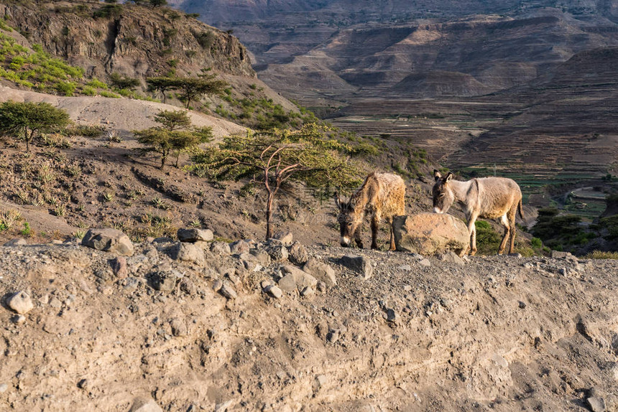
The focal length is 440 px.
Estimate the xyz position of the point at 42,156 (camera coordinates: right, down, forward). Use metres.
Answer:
(-12.64, -2.37, 20.78)

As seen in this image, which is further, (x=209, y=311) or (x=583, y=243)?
(x=583, y=243)

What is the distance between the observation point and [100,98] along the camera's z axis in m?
33.1

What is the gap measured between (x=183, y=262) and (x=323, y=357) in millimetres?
2524

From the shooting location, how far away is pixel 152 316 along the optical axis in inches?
225

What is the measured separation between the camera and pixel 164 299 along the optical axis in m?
5.93

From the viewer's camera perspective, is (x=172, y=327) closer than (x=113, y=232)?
Yes

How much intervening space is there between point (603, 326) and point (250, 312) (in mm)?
7350

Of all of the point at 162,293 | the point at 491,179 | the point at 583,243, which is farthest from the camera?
the point at 583,243

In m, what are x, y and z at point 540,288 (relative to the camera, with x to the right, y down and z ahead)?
(4.82, 1.73, 9.13)

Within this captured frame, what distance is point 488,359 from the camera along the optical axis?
24.3ft

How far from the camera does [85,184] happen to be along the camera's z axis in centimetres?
1958

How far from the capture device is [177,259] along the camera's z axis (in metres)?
6.67

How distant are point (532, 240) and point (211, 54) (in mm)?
49754

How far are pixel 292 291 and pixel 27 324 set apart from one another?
139 inches

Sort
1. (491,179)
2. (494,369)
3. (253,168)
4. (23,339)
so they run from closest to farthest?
(23,339)
(494,369)
(491,179)
(253,168)

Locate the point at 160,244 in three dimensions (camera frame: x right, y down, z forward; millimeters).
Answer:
(-2489, 645, 7340)

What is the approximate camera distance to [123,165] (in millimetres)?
22422

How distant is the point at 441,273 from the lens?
8422 millimetres

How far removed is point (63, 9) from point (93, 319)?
6182 centimetres

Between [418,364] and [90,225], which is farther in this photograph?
[90,225]

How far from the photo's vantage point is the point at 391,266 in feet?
27.4

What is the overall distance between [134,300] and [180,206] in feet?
50.2
